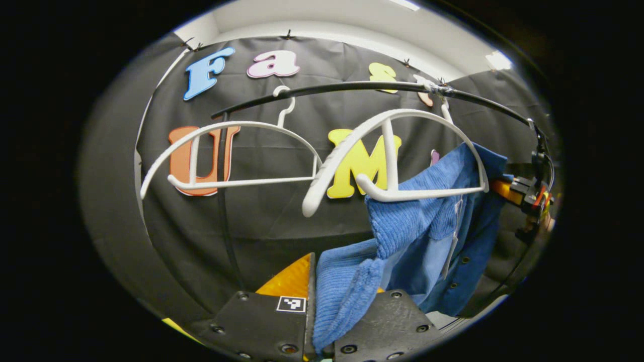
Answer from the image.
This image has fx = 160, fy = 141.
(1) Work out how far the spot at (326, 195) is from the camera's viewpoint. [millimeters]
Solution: 577 millimeters
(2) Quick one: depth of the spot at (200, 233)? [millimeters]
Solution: 444 millimeters
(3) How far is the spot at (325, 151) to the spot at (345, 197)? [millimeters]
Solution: 207 millimeters
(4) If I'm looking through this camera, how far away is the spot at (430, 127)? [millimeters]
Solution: 676 millimeters
